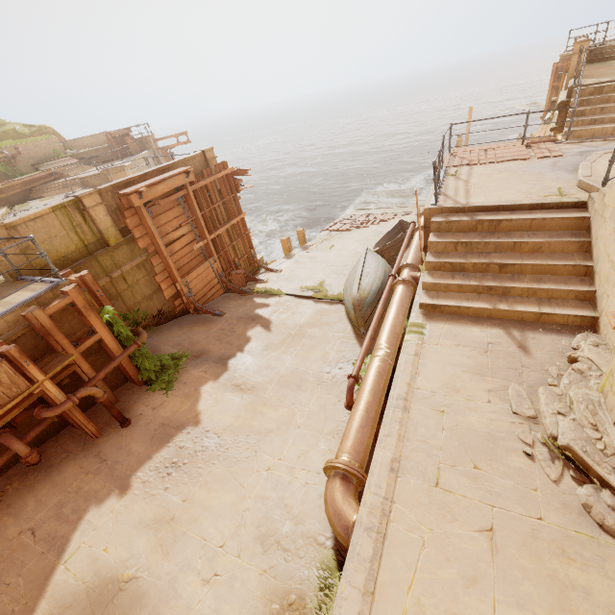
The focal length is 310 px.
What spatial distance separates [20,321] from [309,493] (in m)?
6.25

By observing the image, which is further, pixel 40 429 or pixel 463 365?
pixel 40 429

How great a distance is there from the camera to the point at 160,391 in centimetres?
770

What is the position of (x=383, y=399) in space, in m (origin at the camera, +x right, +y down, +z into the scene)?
(1.51, 1.82, 6.09)

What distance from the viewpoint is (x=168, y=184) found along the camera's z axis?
9.82 metres

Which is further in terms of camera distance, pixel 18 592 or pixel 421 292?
pixel 421 292

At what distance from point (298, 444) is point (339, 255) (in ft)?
36.7

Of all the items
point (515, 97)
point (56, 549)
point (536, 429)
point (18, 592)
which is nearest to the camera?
point (536, 429)

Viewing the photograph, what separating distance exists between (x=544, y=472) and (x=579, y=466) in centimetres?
38

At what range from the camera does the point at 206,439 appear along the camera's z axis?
21.5 ft

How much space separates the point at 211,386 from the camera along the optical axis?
7902 millimetres

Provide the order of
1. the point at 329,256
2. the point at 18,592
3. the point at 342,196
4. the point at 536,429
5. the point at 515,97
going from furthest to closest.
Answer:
the point at 515,97
the point at 342,196
the point at 329,256
the point at 18,592
the point at 536,429

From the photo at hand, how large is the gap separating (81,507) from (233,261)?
10022 millimetres

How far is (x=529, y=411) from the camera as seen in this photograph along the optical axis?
428cm

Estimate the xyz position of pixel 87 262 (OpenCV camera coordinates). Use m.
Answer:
(-6.01, -1.22, 8.42)

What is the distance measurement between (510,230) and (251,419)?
708 cm

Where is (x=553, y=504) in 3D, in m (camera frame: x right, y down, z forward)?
(2.74, 2.19, 3.43)

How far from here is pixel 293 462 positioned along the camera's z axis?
600 cm

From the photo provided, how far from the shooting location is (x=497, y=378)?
4.86 m

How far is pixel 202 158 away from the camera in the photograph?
11.8 meters

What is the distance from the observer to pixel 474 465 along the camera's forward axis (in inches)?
154

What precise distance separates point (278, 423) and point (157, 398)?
311 centimetres

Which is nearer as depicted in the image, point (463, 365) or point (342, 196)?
point (463, 365)
